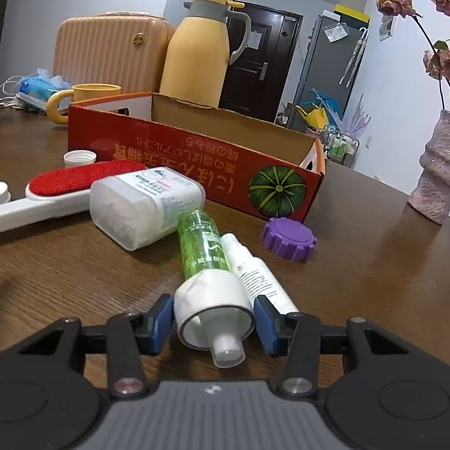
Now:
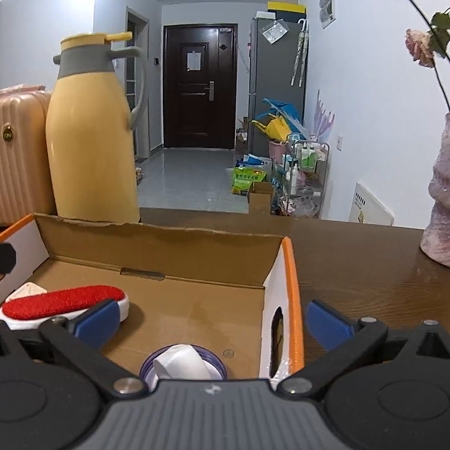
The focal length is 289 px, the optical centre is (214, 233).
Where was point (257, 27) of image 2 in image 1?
[321, 24]
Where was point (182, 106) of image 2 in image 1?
[232, 78]
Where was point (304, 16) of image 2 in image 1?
[366, 25]
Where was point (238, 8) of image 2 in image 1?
[307, 2]
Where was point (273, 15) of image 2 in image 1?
[338, 17]
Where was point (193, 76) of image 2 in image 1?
[250, 53]
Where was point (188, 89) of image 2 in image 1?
[242, 64]
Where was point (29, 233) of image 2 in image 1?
[143, 103]
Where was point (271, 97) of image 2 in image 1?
[319, 89]
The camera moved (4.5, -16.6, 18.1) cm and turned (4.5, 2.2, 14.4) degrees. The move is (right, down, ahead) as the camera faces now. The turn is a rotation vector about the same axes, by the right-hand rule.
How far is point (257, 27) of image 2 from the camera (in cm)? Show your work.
Same point in image 1: (321, 24)
Lens distortion: too large to triangulate
Depth by eye ~ 225.0 cm
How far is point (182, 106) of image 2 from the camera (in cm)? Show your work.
Same point in image 1: (232, 78)
Lens distortion: too large to triangulate
Depth by eye ~ 427.9 cm
